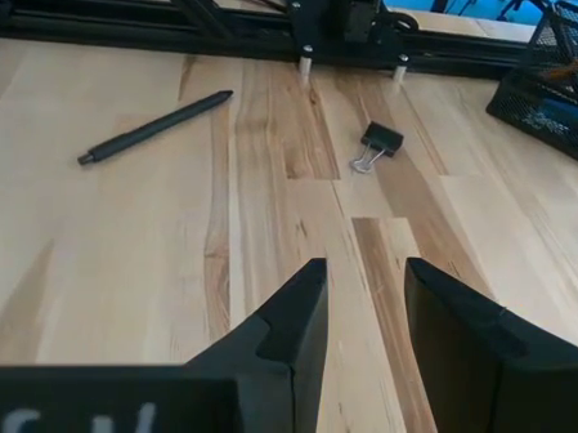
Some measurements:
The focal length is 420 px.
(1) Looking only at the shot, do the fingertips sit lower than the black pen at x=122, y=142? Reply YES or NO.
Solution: YES.
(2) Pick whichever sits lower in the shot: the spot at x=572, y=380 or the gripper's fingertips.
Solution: The spot at x=572, y=380.
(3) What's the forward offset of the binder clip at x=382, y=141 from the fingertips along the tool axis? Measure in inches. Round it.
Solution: 10
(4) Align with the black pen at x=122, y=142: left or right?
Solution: left
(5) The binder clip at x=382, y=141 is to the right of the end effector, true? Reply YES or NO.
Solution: YES.
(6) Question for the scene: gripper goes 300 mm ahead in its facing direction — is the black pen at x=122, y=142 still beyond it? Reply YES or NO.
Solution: NO.
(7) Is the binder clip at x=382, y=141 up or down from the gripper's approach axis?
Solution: down
